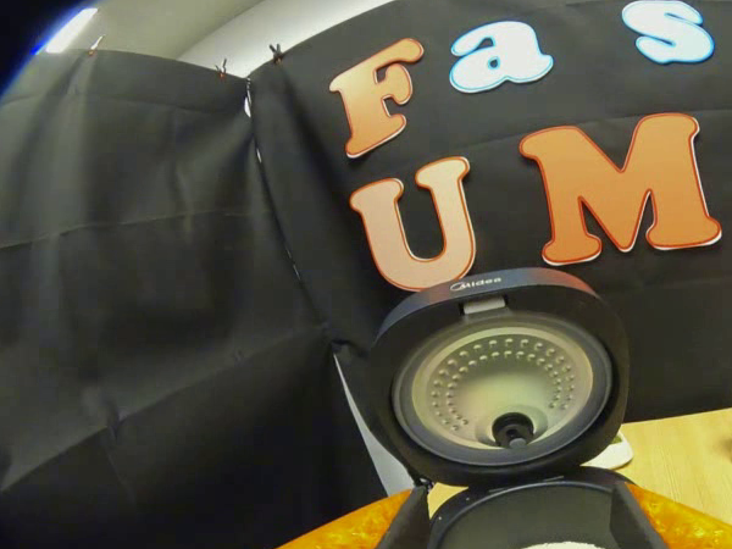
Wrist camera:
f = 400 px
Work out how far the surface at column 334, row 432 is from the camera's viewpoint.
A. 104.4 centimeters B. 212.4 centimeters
A
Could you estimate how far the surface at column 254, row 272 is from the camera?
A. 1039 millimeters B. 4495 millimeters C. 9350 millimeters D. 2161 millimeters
A
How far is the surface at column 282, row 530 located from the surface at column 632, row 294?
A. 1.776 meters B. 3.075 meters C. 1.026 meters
C
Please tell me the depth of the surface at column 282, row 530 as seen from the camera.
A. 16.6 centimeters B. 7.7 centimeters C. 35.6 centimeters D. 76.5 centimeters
D
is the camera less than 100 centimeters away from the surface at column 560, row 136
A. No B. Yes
B
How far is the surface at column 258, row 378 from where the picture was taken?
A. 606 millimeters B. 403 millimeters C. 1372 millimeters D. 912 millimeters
D
